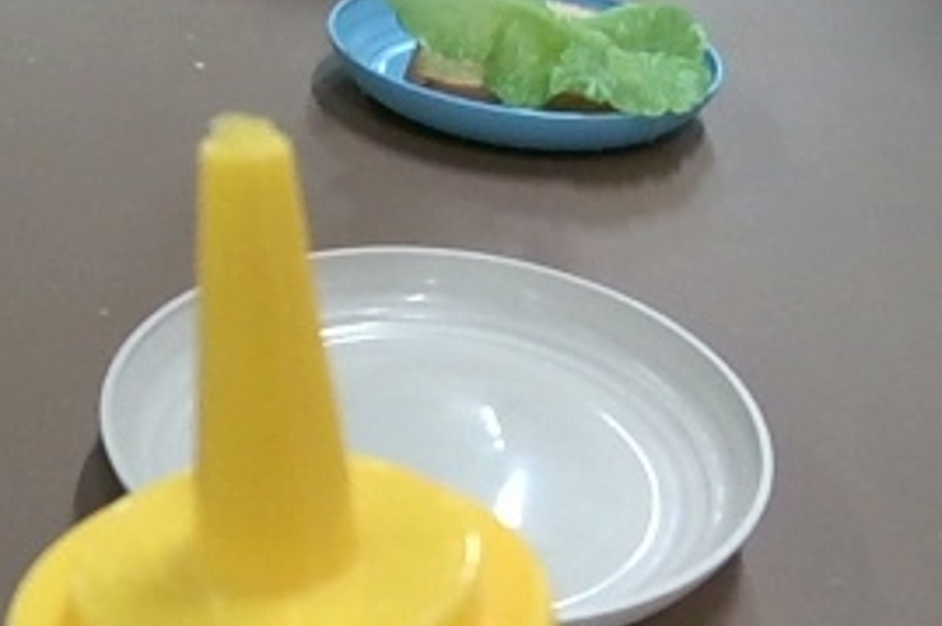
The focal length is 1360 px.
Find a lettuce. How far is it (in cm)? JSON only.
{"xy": [632, 57], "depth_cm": 63.3}
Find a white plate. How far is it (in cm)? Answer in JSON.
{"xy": [523, 386], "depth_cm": 45.6}
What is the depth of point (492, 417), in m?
0.442
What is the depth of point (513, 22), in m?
0.634
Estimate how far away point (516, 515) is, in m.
0.403
